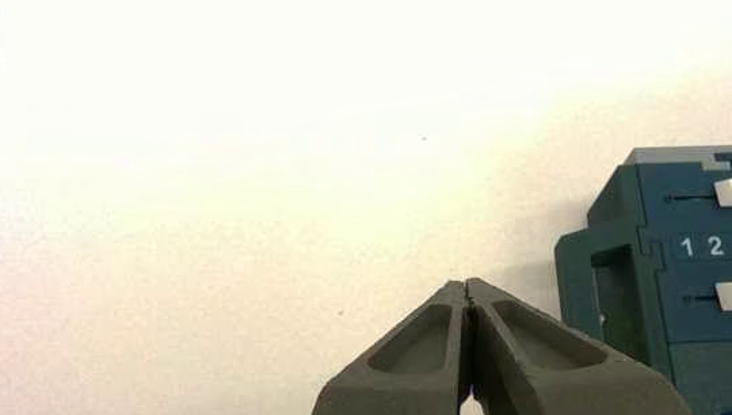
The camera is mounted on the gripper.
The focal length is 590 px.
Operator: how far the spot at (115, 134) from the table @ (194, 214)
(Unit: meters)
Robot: About 0.096 m.
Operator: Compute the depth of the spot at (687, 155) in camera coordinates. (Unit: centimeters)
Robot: That's 31.3 cm.
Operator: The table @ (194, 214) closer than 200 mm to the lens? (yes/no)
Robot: No.
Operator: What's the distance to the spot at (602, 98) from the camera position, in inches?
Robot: The camera is 17.0 in from the spot at (602, 98).
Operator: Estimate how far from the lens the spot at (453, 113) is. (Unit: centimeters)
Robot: I'd estimate 44.0 cm.
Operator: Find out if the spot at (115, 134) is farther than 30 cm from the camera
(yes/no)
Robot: Yes.
